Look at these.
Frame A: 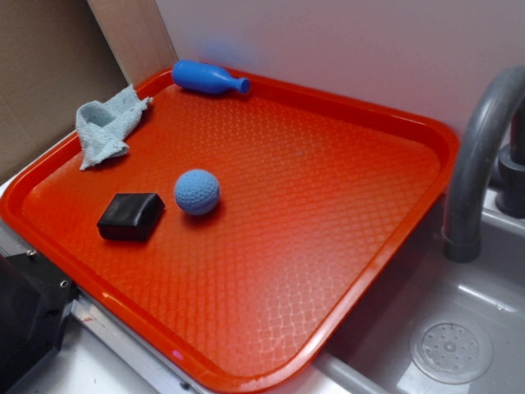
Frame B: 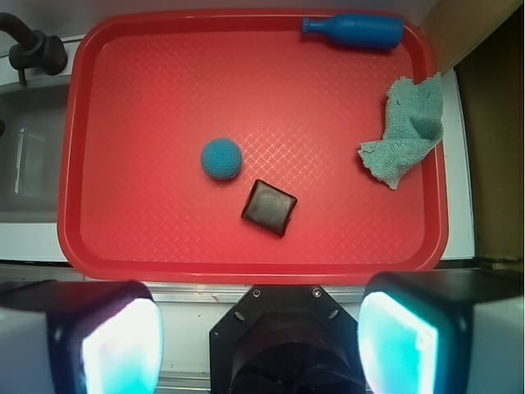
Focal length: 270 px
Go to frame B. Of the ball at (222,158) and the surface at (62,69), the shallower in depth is the ball at (222,158).
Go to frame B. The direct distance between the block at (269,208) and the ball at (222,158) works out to 6.7cm.
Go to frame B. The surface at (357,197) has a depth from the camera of 29.2cm.
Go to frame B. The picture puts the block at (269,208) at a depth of 26.9cm.
